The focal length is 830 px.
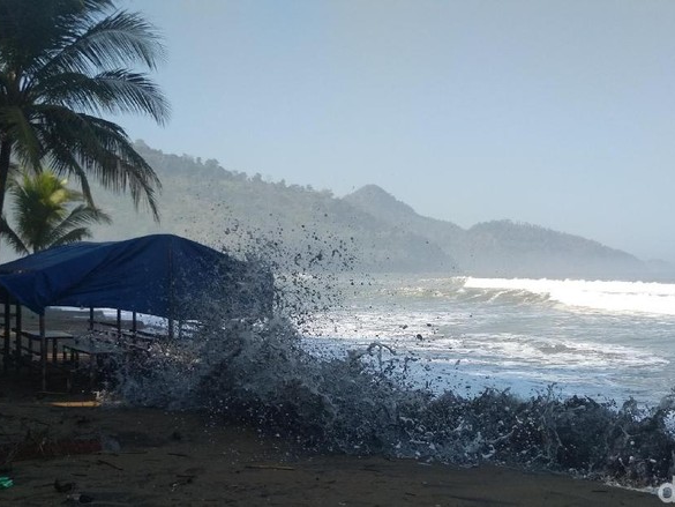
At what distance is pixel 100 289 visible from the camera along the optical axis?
11561 mm

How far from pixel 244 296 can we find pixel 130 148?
7025mm

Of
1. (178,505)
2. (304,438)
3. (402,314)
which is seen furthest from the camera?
(402,314)

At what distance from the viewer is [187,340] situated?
11.0m

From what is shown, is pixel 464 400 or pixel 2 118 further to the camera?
pixel 2 118

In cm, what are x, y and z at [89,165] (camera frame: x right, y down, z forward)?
(-479, -169, 1622)

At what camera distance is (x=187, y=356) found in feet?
34.4

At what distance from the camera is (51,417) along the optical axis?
934 cm

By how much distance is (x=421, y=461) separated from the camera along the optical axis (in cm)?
818

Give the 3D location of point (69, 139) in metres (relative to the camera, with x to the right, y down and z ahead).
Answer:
(-4.94, -2.11, 15.52)

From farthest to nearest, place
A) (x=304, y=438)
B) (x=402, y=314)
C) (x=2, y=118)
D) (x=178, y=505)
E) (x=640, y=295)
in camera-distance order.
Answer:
(x=640, y=295) → (x=402, y=314) → (x=2, y=118) → (x=304, y=438) → (x=178, y=505)

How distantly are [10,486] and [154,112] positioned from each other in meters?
11.2

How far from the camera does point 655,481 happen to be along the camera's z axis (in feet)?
27.0

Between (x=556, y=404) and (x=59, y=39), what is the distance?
37.1 feet

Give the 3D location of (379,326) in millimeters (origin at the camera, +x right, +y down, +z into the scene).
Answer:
(1345, 2349, 26815)

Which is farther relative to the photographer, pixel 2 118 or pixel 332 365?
pixel 2 118

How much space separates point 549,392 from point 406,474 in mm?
3293

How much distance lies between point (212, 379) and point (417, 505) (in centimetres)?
403

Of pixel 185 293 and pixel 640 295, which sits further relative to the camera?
pixel 640 295

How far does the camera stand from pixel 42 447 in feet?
23.7

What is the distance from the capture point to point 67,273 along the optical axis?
11575mm

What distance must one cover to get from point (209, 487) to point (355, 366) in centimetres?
325

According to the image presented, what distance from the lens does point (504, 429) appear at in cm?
944
